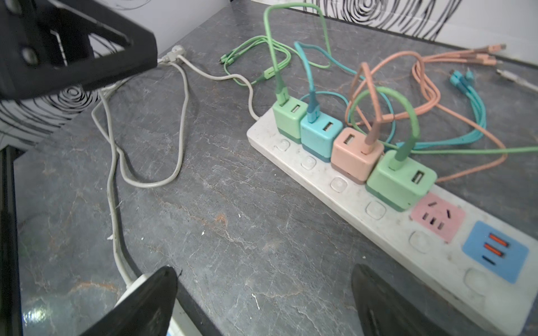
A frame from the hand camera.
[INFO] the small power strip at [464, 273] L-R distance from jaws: Right 166 mm.
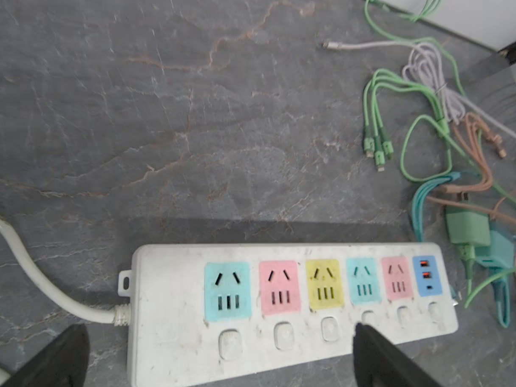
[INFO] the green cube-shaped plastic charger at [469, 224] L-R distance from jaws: Right 293 mm.
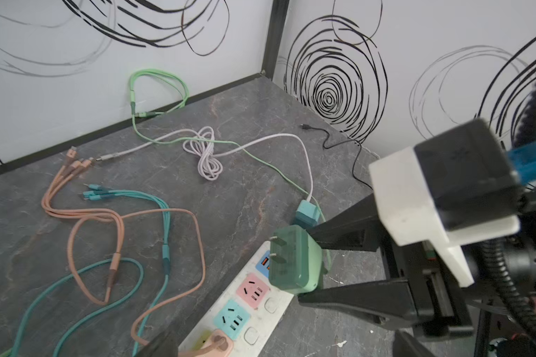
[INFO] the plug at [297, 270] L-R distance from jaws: Right 10 mm.
